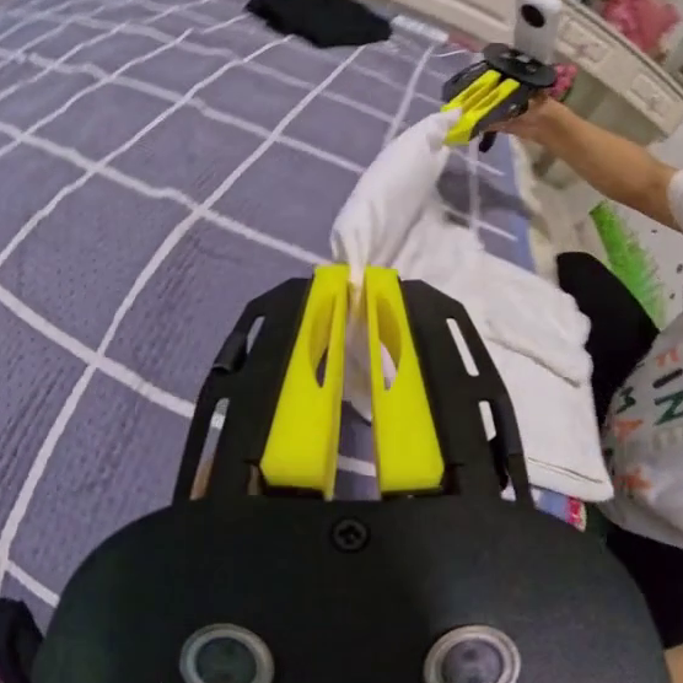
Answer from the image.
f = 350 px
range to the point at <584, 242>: 1.66 meters
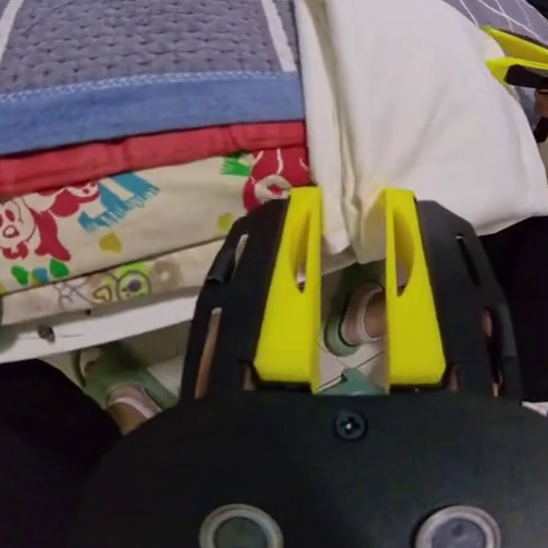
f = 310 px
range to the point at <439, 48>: 0.20 meters
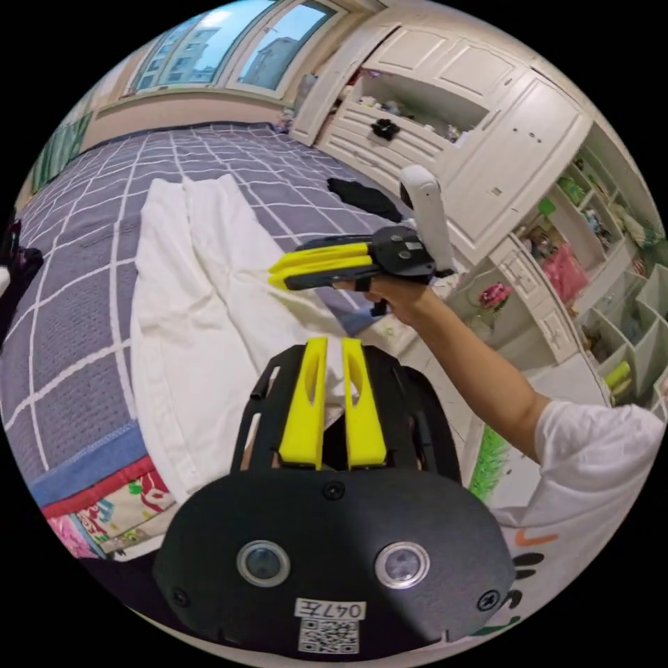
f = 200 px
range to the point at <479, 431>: 1.15 meters
